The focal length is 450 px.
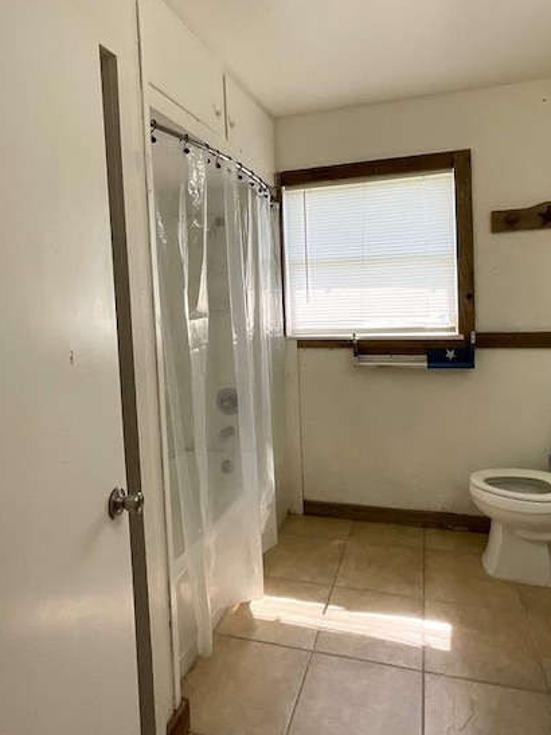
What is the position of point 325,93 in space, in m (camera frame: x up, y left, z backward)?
(1.48, -0.27, -2.20)

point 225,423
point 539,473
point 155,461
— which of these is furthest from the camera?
point 539,473

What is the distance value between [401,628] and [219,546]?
80 centimetres

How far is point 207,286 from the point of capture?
5.84 feet

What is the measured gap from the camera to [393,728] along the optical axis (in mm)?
1536

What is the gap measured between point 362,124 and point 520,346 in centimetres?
151

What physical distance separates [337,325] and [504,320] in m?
0.92

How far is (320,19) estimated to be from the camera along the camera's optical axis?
5.12ft

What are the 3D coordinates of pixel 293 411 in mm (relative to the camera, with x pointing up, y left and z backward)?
(-244, -121, -2800)

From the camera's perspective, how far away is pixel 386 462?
105 inches

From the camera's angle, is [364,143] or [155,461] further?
[364,143]

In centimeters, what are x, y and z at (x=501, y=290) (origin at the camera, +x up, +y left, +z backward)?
(43, -123, -233)

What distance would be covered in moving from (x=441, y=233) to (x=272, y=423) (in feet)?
4.60

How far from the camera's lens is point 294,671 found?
5.81 feet

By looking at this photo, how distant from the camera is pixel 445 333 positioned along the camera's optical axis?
8.08ft

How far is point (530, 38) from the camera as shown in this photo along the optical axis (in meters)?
1.70

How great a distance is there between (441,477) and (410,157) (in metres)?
1.81

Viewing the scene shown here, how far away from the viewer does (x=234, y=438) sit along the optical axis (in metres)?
1.98

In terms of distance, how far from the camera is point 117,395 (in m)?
1.07

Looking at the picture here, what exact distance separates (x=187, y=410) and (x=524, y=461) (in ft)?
6.16

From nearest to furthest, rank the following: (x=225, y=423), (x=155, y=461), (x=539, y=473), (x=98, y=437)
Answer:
(x=98, y=437) < (x=155, y=461) < (x=225, y=423) < (x=539, y=473)

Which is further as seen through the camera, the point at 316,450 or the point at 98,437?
the point at 316,450

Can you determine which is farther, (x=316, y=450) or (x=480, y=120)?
(x=316, y=450)
